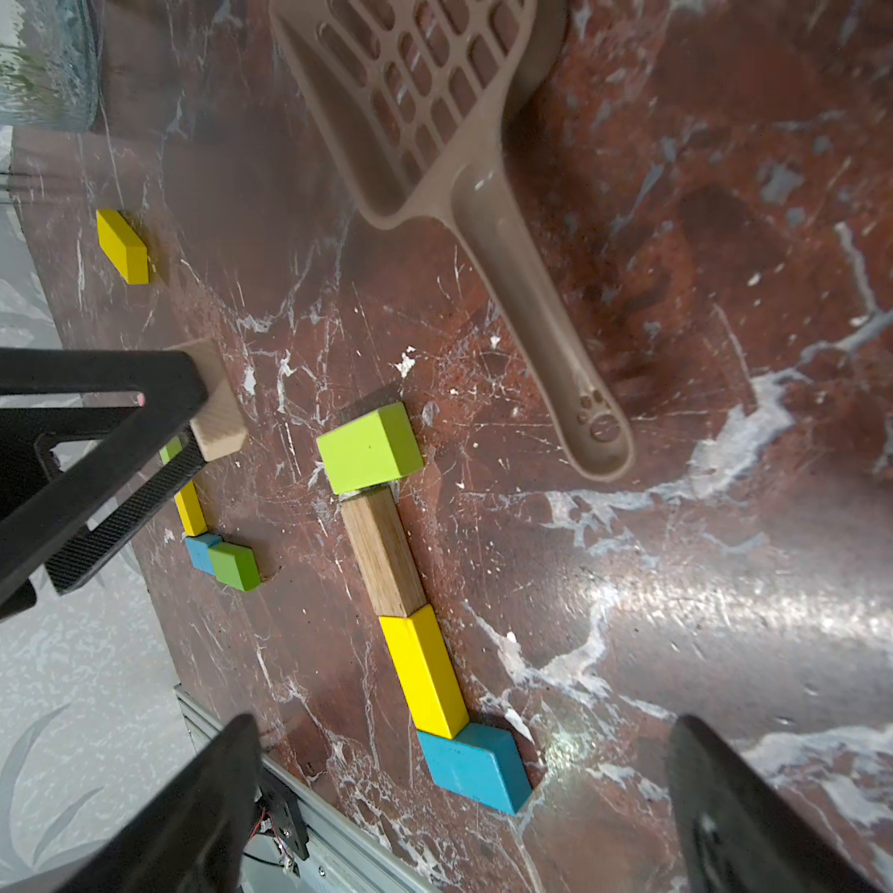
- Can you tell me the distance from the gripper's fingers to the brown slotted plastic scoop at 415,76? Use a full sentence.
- Measured at the fingertips, my distance to the brown slotted plastic scoop at 415,76 is 19.2 cm.
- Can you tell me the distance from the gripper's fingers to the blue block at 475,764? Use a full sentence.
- Measured at the fingertips, my distance to the blue block at 475,764 is 16.9 cm.
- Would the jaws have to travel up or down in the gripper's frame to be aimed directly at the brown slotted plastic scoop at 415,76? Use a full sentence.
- In the gripper frame, pointing straight at the brown slotted plastic scoop at 415,76 requires the gripper to move up.
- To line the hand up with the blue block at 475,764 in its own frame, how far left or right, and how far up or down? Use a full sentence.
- The sideways and vertical offset from the gripper's axis to the blue block at 475,764 is 0.5 cm right and 14.4 cm down.
